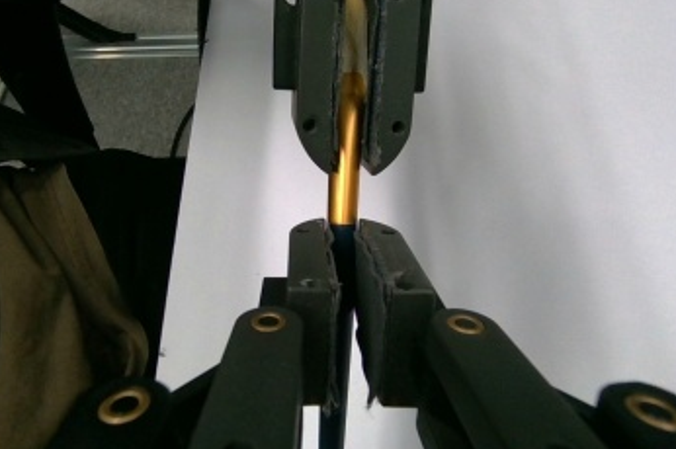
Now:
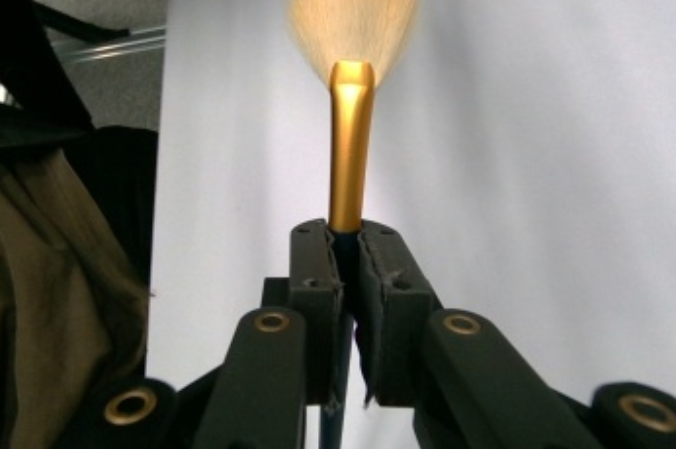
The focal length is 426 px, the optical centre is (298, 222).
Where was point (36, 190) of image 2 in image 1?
[34, 207]
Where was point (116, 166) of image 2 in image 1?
[120, 193]
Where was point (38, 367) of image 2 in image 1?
[13, 399]
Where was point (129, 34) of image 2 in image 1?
[136, 38]
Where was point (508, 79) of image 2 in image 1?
[528, 178]
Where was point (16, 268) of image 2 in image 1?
[5, 291]
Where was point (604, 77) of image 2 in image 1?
[616, 191]
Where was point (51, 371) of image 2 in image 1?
[27, 405]
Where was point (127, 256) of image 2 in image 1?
[120, 288]
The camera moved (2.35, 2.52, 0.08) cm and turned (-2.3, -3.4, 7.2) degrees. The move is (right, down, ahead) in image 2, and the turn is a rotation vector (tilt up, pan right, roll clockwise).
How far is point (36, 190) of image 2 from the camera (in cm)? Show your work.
In image 1: (34, 207)
Lens distortion: small
Without the rotation = (34, 207) rotated by (2.3, 3.4, -7.2) degrees = (67, 221)
Shift in x = 67 − 36 = 31 px
Pixels from centre = 67 − 298 = -231 px
Depth = (focal length × move right − pixels from centre × move ahead) / shift = (426 × 2.35 − (-231) × 0.08) / 31 = (1001.1 − (-18.48)) / 31 = 1019.58 / 31 = 32.9 cm
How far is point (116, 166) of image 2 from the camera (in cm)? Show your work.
In image 1: (120, 193)
Lens distortion: small
Without the rotation = (120, 193) rotated by (2.3, 3.4, -7.2) degrees = (145, 197)
Shift in y = 197 − 166 = 31 px
Pixels from centre = 197 − 222 = -25 px
Depth = (focal length × move down − pixels from centre × move ahead) / shift = (426 × 2.52 − (-25) × 0.08) / 31 = (1073.52 − (-2)) / 31 = 1075.52 / 31 = 34.7 cm
